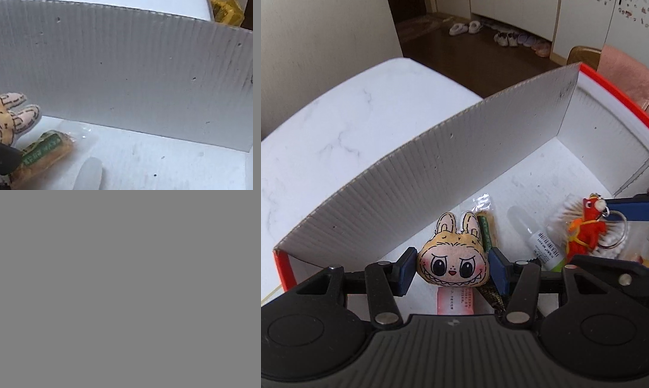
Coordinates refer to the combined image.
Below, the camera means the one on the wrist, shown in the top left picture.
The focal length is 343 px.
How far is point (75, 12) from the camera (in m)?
0.185
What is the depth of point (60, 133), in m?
0.238
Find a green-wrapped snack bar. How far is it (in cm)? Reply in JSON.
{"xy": [47, 158], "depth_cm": 22.7}
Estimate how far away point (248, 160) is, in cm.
23.6
